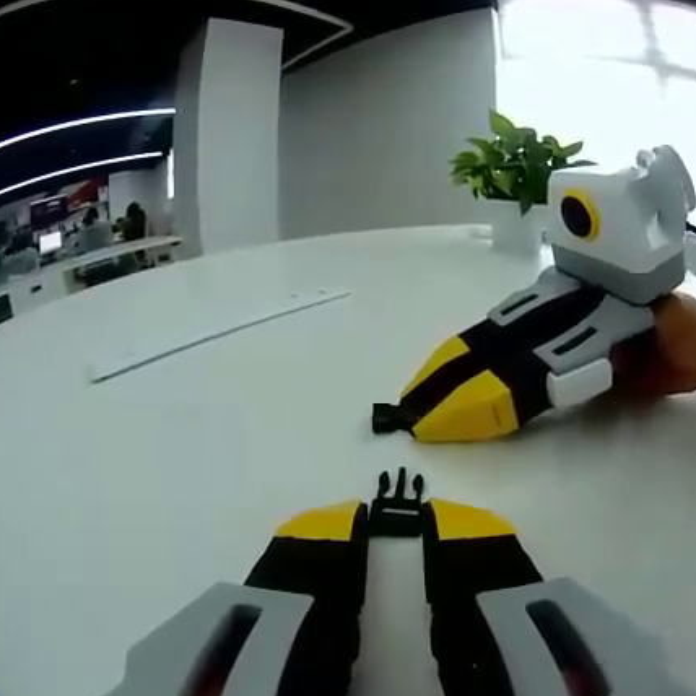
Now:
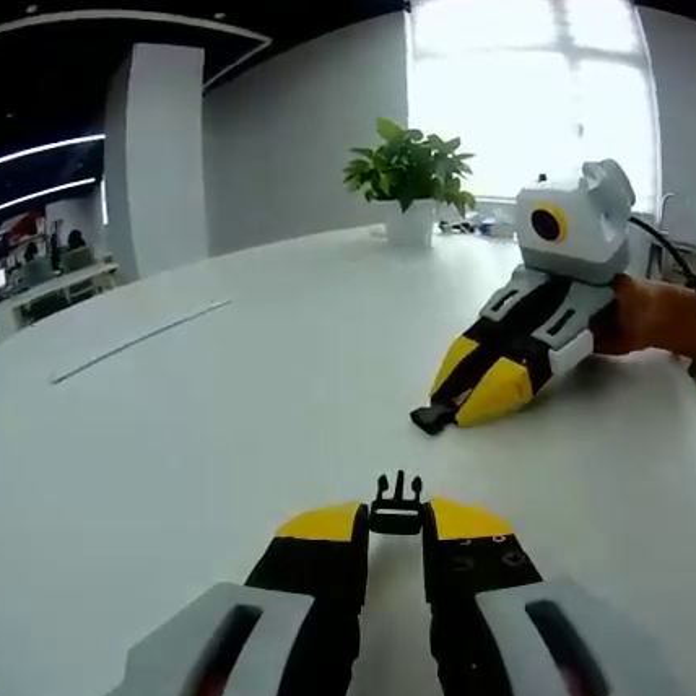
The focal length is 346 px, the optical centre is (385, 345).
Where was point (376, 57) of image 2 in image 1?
[462, 54]
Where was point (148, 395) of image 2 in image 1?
[261, 444]
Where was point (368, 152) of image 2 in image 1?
[483, 144]
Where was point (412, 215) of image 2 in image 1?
[529, 219]
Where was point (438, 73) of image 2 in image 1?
[527, 76]
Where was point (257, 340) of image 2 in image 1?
[418, 361]
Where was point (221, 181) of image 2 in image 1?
[296, 166]
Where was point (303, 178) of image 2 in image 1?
[383, 170]
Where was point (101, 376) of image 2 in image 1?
[168, 387]
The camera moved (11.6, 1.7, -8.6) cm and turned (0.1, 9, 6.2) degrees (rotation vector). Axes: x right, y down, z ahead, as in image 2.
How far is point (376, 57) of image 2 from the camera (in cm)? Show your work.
In image 1: (462, 54)
Lens distortion: too large to triangulate
Depth ~ 192.9 cm
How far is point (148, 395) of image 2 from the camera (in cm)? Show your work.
In image 1: (261, 444)
Lens distortion: too large to triangulate
Depth ~ 23.7 cm
